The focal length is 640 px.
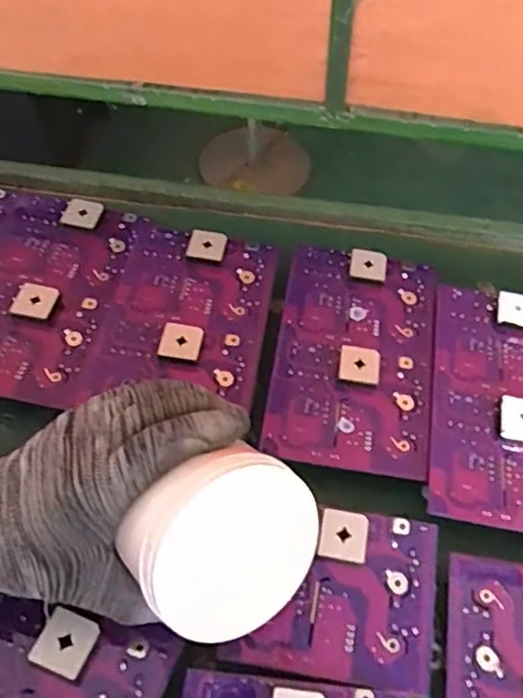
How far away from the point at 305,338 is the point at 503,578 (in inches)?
8.63

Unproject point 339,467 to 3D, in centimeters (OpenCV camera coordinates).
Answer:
(5.7, 8.3, 45.7)

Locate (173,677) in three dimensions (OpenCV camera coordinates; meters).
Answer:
(-0.050, 0.189, 0.387)

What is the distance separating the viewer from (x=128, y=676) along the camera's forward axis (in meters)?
0.383

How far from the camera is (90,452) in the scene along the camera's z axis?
1.113 feet

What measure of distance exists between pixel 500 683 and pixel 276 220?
0.417 metres

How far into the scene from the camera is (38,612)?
1.302 feet

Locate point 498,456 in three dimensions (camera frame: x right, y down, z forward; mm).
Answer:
(172, 77, 454)

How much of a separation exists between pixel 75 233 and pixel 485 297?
1.185ft

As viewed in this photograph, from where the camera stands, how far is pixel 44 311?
0.516 metres

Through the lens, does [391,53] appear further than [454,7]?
Yes

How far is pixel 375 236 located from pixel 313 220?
6.2cm

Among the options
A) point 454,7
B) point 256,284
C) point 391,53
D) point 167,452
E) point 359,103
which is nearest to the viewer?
point 167,452

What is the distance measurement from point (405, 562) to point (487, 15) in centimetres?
36.2

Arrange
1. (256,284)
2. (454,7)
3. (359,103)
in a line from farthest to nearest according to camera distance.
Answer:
(256,284) > (359,103) > (454,7)

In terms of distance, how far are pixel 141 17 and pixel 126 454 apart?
31.4 centimetres

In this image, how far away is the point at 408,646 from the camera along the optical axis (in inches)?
15.56

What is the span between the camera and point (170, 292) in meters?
0.535

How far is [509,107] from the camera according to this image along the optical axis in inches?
18.28

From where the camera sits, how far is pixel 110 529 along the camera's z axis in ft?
1.134

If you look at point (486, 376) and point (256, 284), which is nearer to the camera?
point (486, 376)

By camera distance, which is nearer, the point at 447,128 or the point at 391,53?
the point at 391,53

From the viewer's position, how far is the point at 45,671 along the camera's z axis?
0.377 metres
